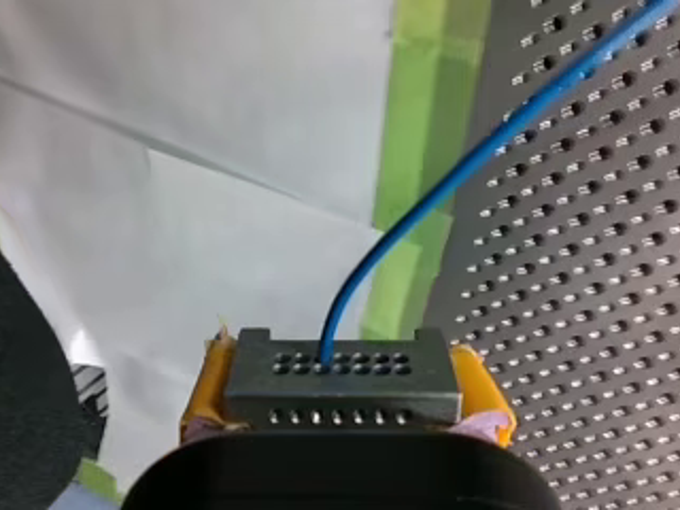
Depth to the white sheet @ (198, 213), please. 49.0 cm
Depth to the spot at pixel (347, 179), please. 41.9 cm
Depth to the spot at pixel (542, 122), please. 35.3 cm
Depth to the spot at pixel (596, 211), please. 36.3 cm
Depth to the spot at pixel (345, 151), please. 41.1 cm
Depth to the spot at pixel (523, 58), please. 34.3 cm
